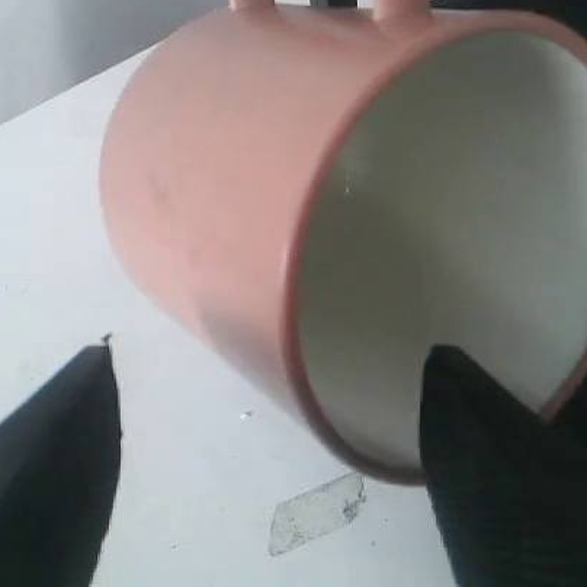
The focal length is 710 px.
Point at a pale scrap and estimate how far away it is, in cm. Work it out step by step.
Position in the image: (316, 513)
Edges: (270, 533), (366, 491)
Apparent size = √((366 - 270)² + (533 - 491)²) = 105 px
Physical size ≈ 4.8 cm
Distance = focal length · physical size / apparent size = 710 · 4.8 / 105 = 32.5 cm
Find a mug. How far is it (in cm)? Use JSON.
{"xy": [221, 196], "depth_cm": 11.6}
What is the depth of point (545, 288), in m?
0.153
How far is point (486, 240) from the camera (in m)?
0.163
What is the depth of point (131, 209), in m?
0.146
